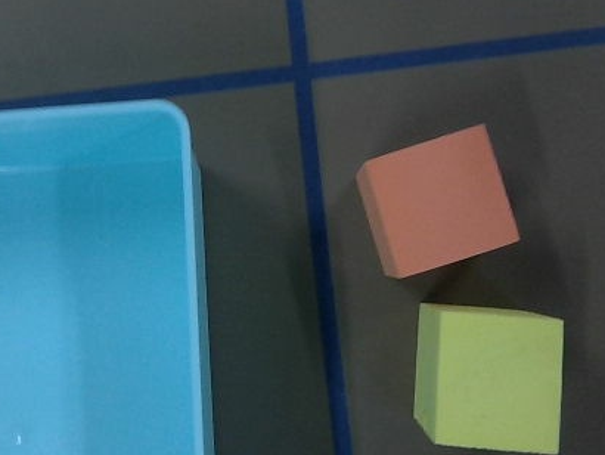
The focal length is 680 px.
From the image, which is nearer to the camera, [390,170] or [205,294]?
[390,170]

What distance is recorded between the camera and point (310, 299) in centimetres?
39.9

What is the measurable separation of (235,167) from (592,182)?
0.207 metres

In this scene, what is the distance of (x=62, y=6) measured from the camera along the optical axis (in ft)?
1.320

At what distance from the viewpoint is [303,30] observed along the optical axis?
40.4cm

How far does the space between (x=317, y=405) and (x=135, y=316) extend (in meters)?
0.117

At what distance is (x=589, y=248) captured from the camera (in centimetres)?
40.2

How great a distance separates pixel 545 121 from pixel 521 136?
0.054 ft

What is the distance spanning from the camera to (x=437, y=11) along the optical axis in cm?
40.6

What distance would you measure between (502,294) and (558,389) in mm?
71

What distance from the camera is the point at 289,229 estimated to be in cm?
40.1

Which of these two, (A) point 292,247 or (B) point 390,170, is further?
(A) point 292,247

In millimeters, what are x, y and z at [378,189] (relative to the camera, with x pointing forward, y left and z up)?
(346, -38, 19)

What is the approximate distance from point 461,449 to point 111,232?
0.236m

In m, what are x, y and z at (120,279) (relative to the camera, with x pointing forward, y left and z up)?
(0.396, 0.106, -0.030)

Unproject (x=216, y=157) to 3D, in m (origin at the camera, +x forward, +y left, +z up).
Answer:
(0.402, 0.051, 0.041)

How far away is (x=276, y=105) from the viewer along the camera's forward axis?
0.403 metres

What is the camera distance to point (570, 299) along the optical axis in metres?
0.401

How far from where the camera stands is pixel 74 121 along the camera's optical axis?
1.022 ft

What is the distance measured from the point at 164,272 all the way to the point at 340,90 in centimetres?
14.8

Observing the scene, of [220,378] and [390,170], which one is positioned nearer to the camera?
[390,170]
